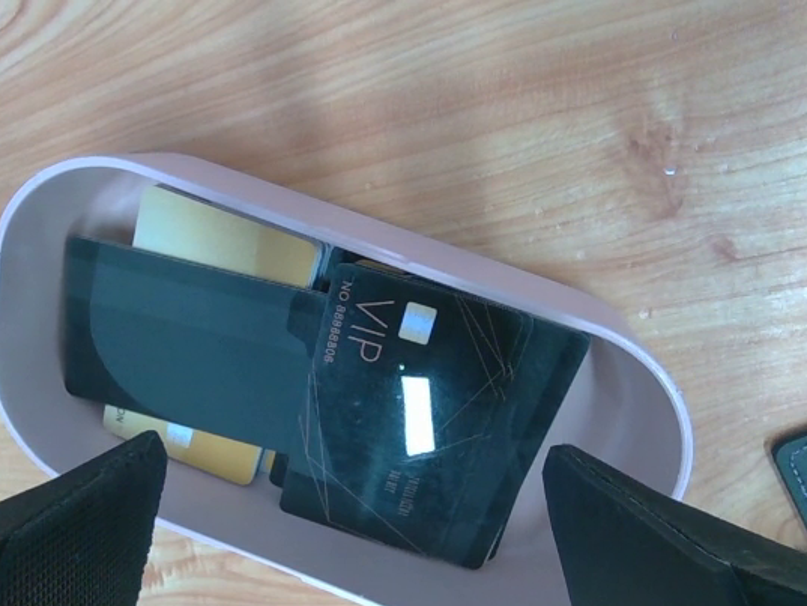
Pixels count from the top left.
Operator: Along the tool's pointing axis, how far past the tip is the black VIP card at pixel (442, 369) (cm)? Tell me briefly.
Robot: Something like 3.8 centimetres.
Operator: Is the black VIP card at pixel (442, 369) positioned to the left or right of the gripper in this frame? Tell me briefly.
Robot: Pretty sure it's right.
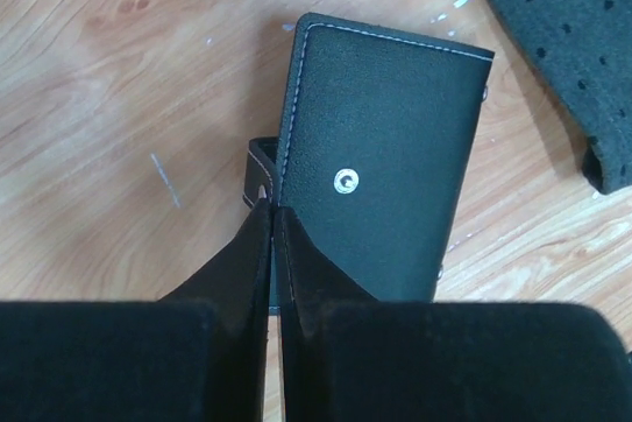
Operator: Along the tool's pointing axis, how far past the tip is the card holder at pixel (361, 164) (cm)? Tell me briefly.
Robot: Something like 2.4 centimetres.
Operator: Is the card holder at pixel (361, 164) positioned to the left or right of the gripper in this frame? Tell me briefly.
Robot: Pretty sure it's right.
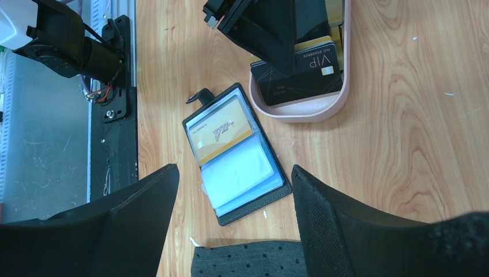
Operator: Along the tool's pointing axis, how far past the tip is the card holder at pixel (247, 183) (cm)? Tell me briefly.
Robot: Something like 6.3 centimetres.
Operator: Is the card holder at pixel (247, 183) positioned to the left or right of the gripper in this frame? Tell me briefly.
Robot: Pretty sure it's right.
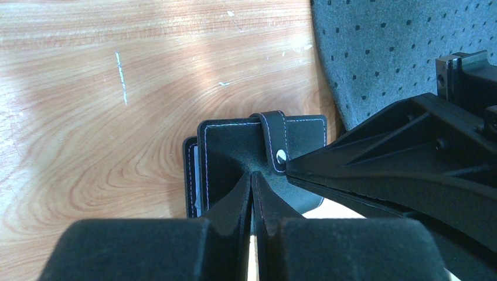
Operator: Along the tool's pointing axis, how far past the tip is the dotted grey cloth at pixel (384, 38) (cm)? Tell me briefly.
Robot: Something like 12.6 centimetres.
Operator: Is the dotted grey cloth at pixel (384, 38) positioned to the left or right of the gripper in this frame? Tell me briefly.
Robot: Pretty sure it's right.
